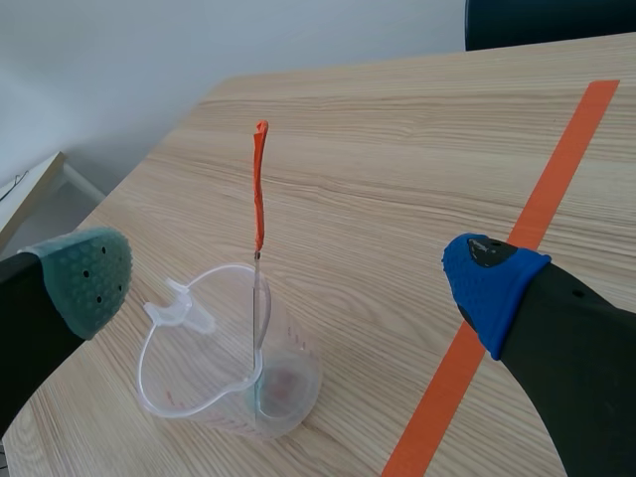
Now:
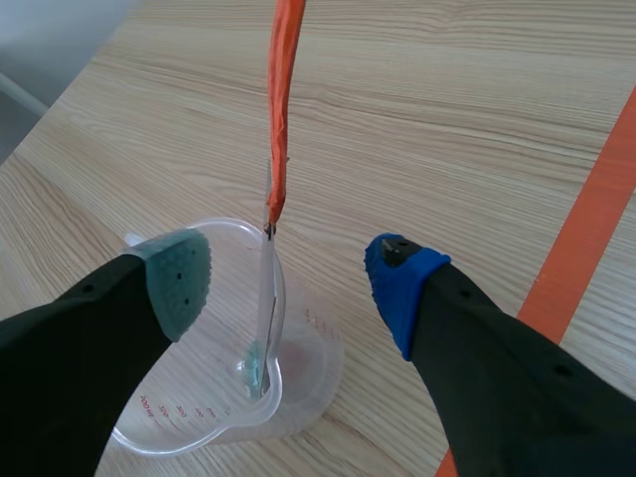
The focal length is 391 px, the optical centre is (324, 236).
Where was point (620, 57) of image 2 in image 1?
[533, 154]
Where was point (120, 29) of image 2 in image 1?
[172, 133]
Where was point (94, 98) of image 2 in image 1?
[146, 186]
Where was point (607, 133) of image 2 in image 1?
[522, 208]
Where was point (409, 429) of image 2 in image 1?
[369, 432]
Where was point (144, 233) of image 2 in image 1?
[177, 289]
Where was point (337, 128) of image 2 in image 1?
[331, 207]
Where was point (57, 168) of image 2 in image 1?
hidden
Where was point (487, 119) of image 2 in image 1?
[440, 199]
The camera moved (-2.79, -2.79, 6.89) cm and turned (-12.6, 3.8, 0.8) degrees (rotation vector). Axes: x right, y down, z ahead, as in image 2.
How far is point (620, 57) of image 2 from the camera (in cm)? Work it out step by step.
Match in image 1: (533, 154)
Lens distortion: small
With the camera's turn undone = (533, 154) rotated by (12.6, -3.8, -0.8) degrees = (513, 60)
Shift in x = 513 - 620 = -107 px
Pixels from centre = 513 - 324 = 189 px
Depth = (focal length * move right - pixels from centre * move ahead) / shift = (391 * (-2.79) - 189 * 6.89) / (-107) = (-1090.89 - 1302.21) / (-107) = -2393.1 / (-107) = 22.4 cm
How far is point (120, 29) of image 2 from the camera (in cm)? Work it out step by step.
Match in image 1: (172, 133)
Lens distortion: small
With the camera's turn undone = (172, 133) rotated by (12.6, -3.8, -0.8) degrees = (124, 31)
Shift in x = 124 - 120 = 4 px, too small to triangulate
Estimated depth ≈ 57.4 cm
